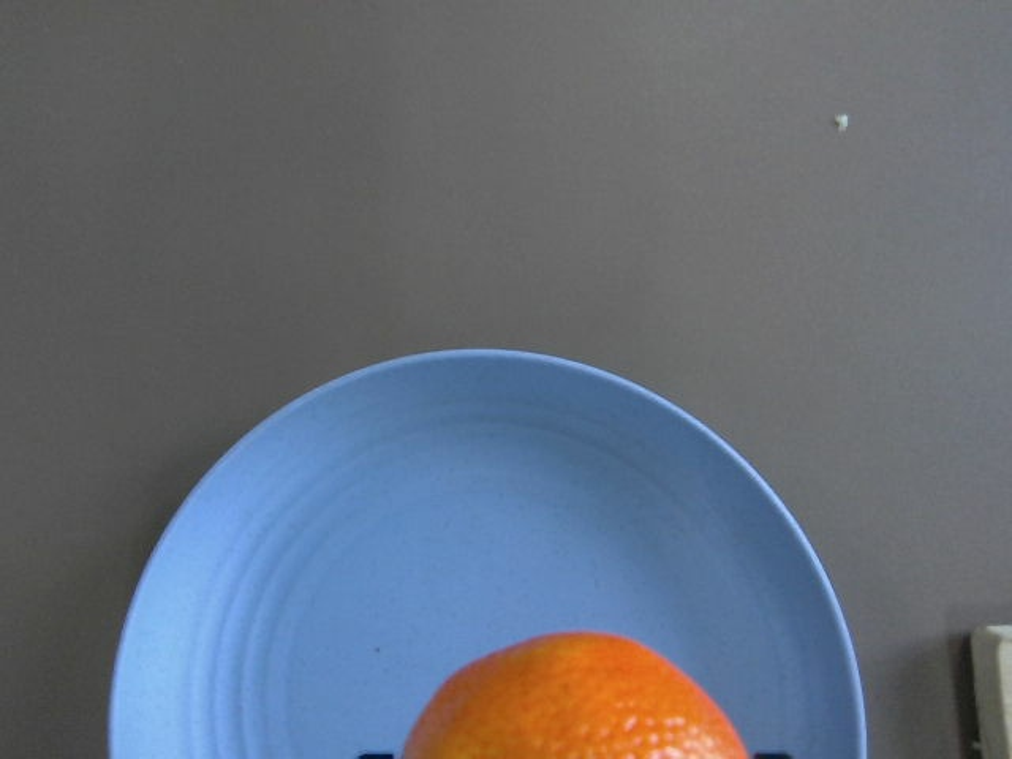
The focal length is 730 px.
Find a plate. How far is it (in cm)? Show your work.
Location: (473, 521)
Edges: (154, 555), (815, 555)
Apparent span = 815 - 154 = 661 px
Real span: about 20.1 cm
Distance = focal length * real span / apparent span = 730 * 20.1 / 661 = 22.2 cm
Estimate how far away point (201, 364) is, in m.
0.267
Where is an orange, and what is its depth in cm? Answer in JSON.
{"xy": [579, 699], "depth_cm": 13.2}
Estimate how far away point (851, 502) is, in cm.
24.7
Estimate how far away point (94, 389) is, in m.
0.269
